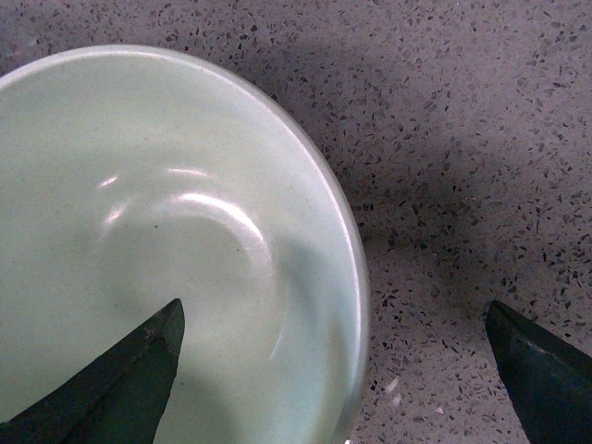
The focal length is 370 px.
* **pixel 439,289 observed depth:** 0.131 meters
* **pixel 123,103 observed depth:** 0.106 meters
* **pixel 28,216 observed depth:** 0.124 meters
